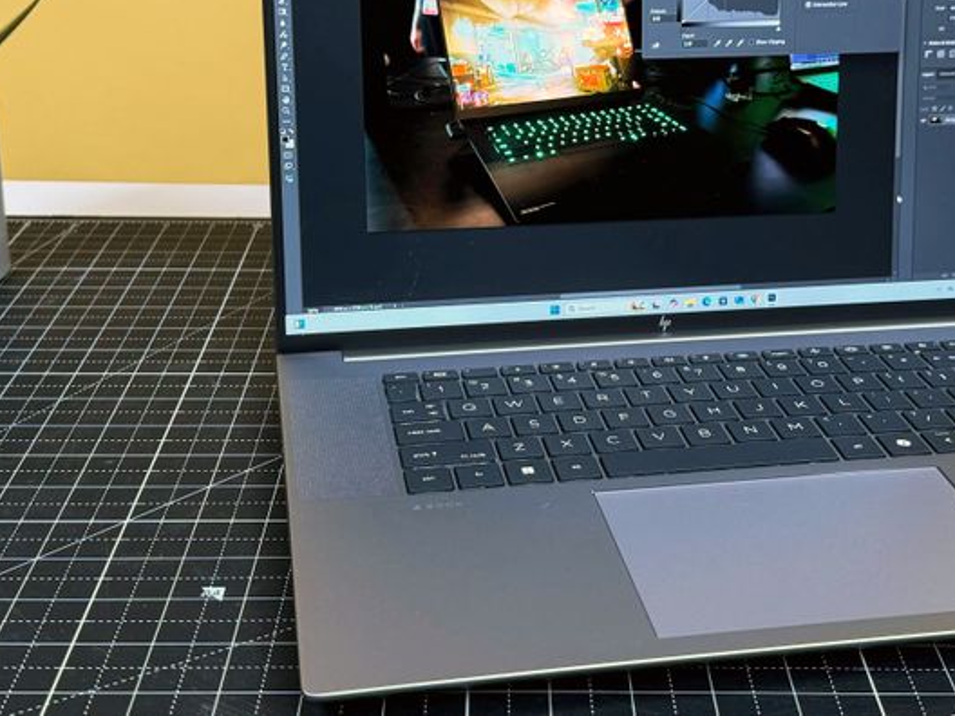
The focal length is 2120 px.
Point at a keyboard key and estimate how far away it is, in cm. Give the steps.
Position in the image: (718, 458)
Edge pixels: (601, 465), (838, 454)
Size in pixels = √((838 - 601)² + (465 - 454)²) = 237 px
True size ≈ 8.9 cm
Distance = focal length × true size / size in pixels = 2120 × 8.9 / 237 = 79.6 cm
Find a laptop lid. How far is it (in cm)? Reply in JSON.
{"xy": [718, 28], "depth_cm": 89.6}
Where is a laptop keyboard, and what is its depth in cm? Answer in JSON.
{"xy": [708, 413], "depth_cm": 83.6}
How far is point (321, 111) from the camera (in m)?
0.876
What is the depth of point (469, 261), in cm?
89.3
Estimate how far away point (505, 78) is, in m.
0.895
